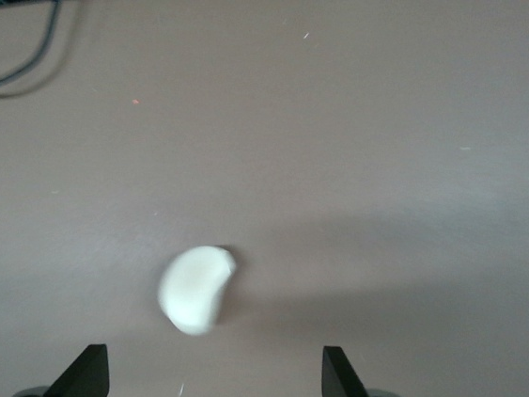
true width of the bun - 53 mm
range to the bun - 294 mm
